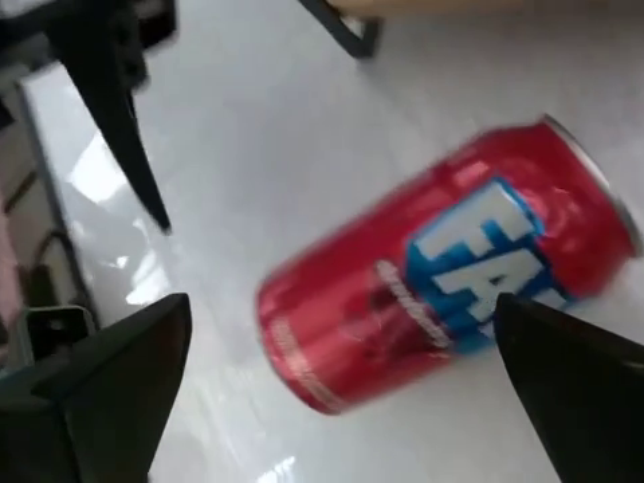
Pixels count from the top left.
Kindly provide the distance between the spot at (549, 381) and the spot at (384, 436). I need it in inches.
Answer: Approximately 5.3 in.
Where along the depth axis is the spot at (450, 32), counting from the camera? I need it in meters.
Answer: Approximately 0.205 m.
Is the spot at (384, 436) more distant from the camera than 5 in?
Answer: Yes.
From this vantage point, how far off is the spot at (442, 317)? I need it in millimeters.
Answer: Approximately 131 mm.
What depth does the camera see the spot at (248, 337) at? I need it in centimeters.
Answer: Approximately 24.9 cm.
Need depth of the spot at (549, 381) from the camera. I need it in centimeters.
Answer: Approximately 9.1 cm.
